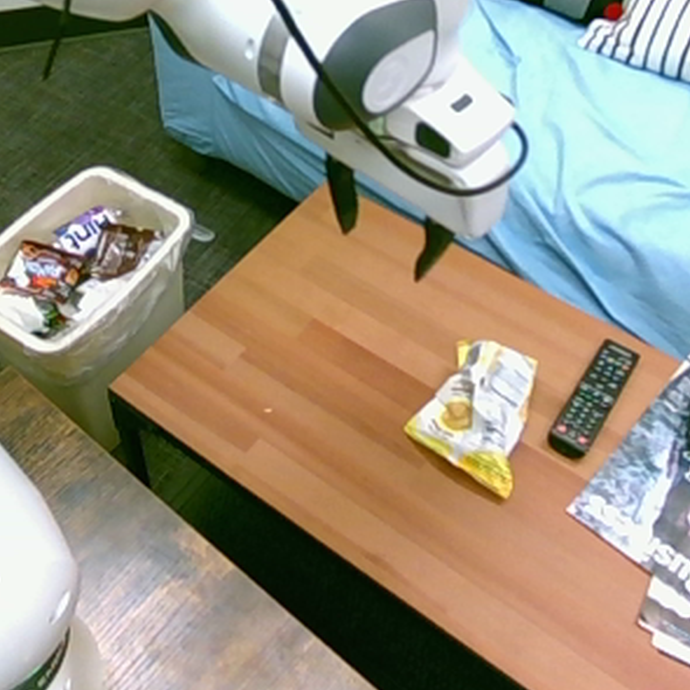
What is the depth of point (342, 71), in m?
0.549
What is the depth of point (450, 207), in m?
0.704
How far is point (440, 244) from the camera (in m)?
0.774
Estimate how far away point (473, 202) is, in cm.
67.5
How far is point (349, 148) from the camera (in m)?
0.764
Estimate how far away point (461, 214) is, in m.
0.697
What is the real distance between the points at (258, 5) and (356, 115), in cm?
9.3
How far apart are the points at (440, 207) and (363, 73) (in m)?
0.194
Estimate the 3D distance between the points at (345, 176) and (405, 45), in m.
0.247
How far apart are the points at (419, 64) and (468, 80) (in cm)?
9.7
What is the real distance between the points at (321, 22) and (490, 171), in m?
0.198
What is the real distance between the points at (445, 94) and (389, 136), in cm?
5.9
